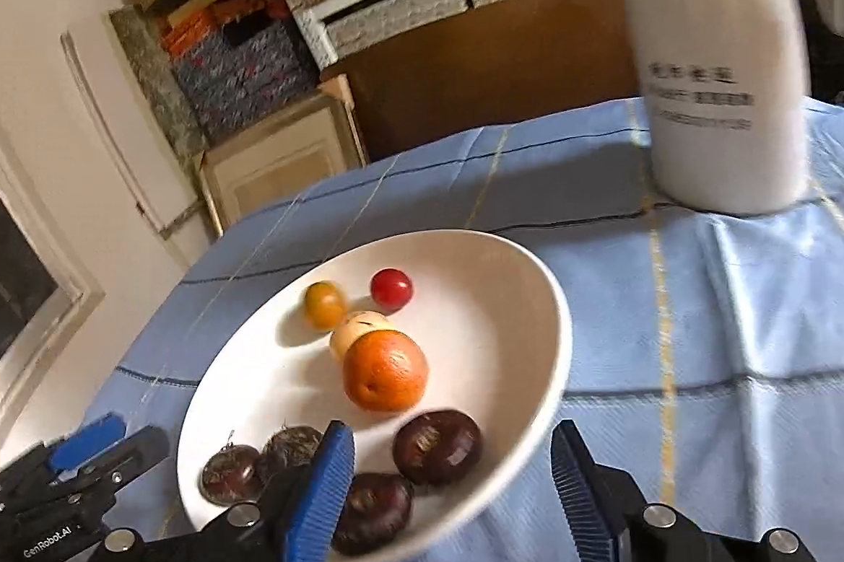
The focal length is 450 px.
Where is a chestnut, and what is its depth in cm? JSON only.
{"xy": [372, 512], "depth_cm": 17.5}
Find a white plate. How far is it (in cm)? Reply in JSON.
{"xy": [510, 288], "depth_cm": 26.9}
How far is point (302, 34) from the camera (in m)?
1.011
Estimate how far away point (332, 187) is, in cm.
60.4
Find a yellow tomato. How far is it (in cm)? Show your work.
Position in the image: (325, 304)
Endpoints: (308, 320), (341, 290)
Size in pixels = sqrt((341 - 308)**2 + (320 - 290)**2) = 45 px
Actual size ~ 3.3 cm
Depth = focal length * actual size / size in pixels = 450 * 3.3 / 45 = 33.0 cm
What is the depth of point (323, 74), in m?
1.076
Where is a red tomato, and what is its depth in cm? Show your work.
Position in the image: (392, 288)
Endpoints: (378, 271), (404, 306)
Size in pixels = sqrt((404 - 378)**2 + (306 - 271)**2) = 44 px
Actual size ~ 3.1 cm
Depth = focal length * actual size / size in pixels = 450 * 3.1 / 44 = 31.7 cm
